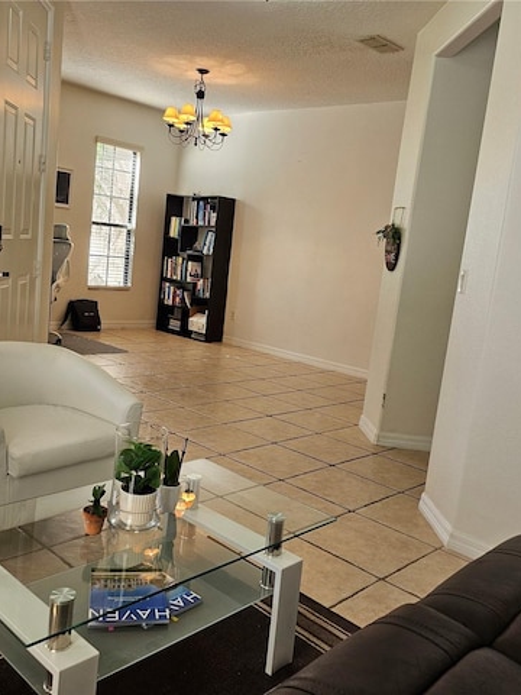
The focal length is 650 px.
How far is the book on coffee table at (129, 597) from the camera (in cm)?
166.7
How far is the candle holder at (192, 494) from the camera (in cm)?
219.7
